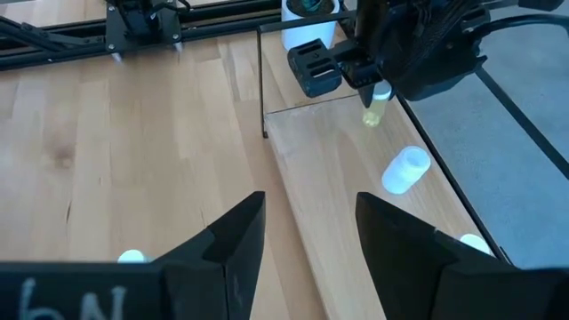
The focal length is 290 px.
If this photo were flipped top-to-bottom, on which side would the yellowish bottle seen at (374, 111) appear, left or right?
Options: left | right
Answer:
right
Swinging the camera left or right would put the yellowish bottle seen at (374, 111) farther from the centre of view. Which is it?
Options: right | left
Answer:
left
